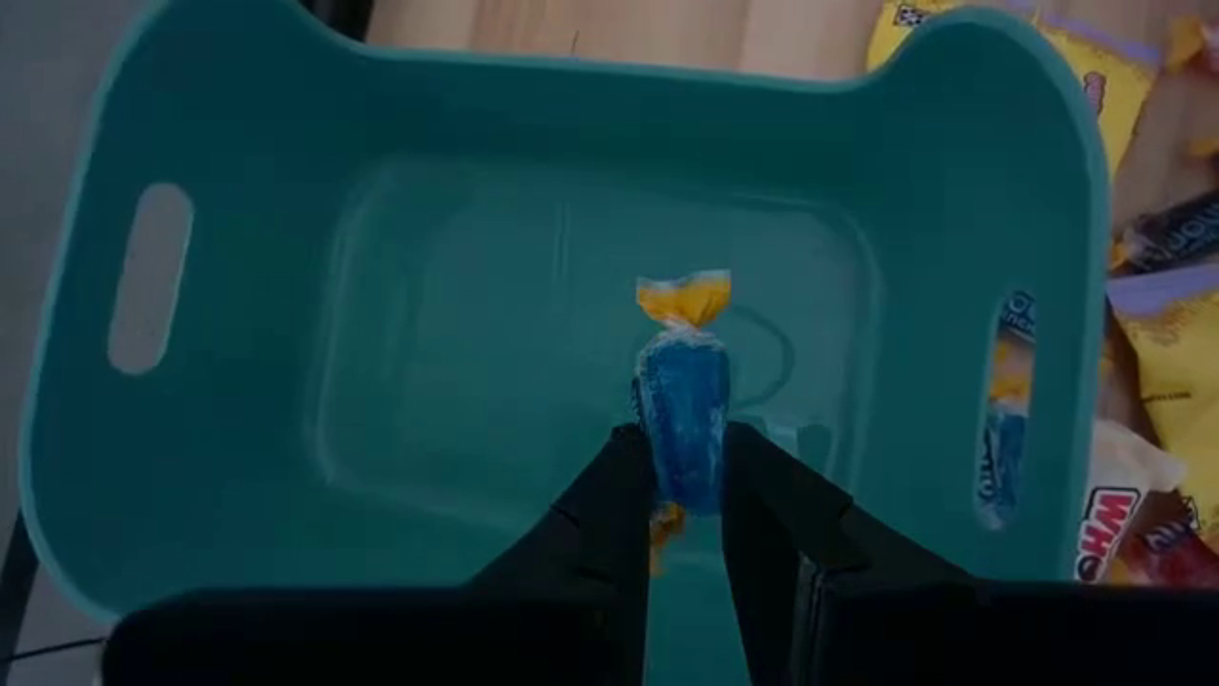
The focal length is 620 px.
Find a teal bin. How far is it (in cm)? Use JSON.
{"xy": [442, 197], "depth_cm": 20.2}
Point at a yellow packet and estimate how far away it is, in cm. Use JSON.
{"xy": [1115, 77], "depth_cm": 17.6}
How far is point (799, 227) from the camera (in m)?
0.18
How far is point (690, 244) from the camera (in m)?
0.19
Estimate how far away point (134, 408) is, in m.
0.15
